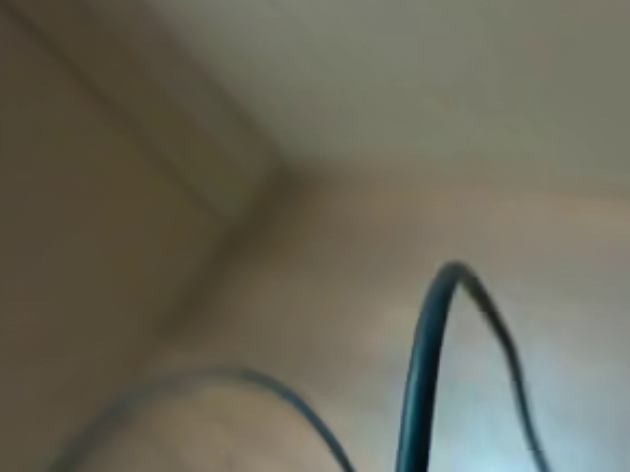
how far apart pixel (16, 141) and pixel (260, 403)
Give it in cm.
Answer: 36.8 cm
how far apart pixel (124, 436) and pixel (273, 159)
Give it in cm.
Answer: 38.9 cm
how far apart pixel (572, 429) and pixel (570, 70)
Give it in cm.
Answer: 25.4 cm
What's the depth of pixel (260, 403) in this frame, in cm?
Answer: 67.7 cm
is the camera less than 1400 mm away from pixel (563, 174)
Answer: yes
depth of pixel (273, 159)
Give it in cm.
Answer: 94.5 cm
